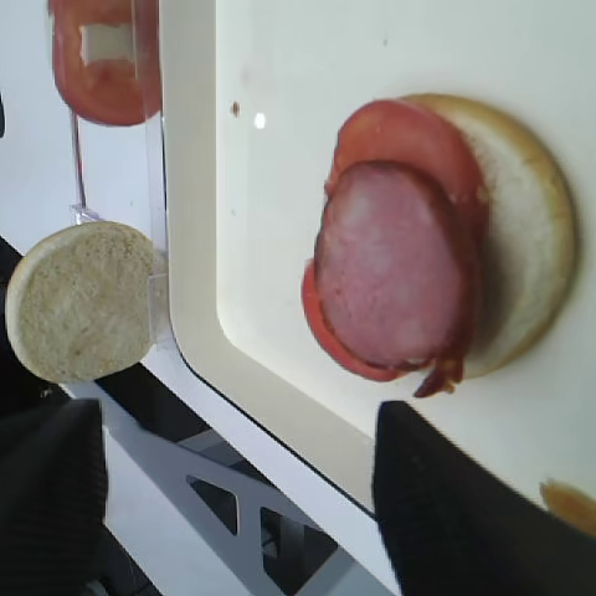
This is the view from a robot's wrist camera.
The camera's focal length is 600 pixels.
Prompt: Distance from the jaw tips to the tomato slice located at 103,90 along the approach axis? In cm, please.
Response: 20.1

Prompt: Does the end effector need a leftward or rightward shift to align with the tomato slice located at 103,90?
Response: left

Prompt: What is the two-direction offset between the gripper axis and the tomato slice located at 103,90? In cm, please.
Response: left: 6.3 and up: 5.2

